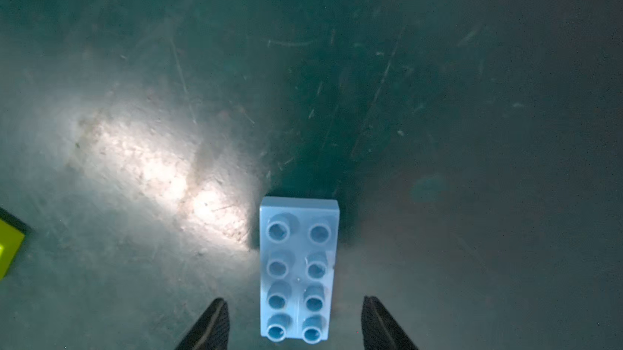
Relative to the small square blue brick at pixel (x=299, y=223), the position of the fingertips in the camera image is lower.
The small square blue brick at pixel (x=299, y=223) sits 3 centimeters from the gripper's fingertips.
